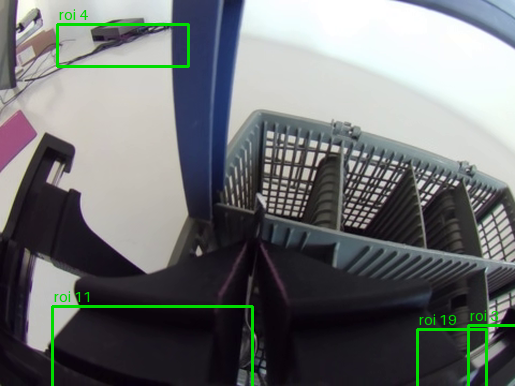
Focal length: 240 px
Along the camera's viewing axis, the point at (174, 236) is 22.1 cm out.
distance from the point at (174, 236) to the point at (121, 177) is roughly 11.0 cm
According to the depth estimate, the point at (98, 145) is 29.5 cm from the camera.
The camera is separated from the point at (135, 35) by 61.0 cm.
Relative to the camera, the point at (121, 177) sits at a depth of 26.1 cm.
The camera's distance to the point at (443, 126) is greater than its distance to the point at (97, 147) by 7.8 cm.
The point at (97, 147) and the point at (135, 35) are 57.9 cm apart.
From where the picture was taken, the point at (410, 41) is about 38.1 cm away.
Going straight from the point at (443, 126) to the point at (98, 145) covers 61.2 cm.
